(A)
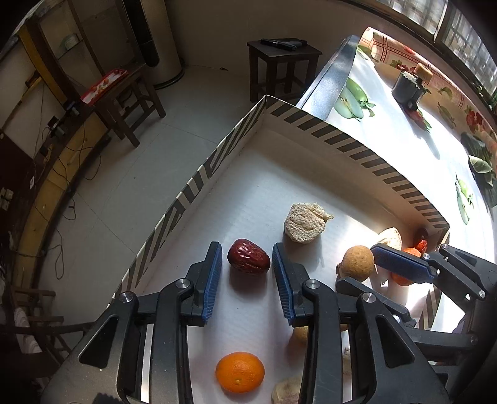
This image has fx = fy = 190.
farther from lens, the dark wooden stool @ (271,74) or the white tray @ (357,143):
the dark wooden stool
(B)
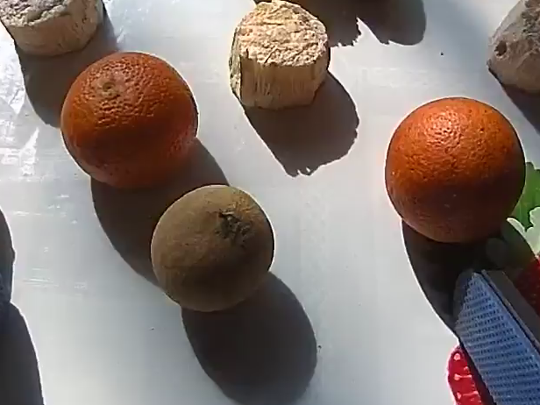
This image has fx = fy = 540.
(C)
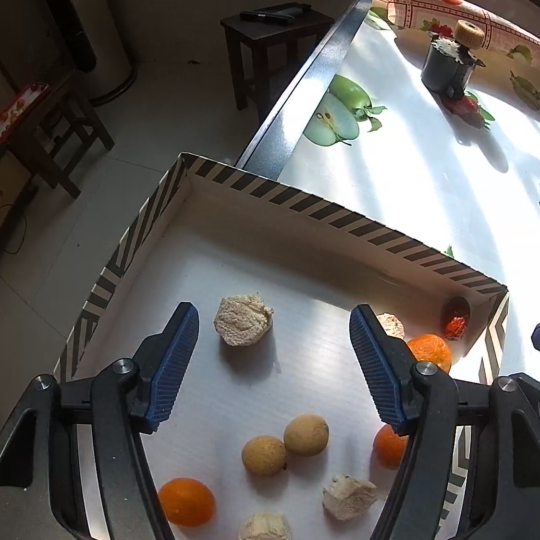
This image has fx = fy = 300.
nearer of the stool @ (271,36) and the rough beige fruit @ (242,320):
the rough beige fruit
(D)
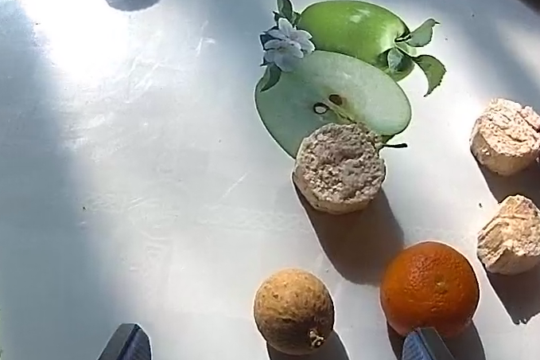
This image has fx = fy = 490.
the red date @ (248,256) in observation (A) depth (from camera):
11 cm
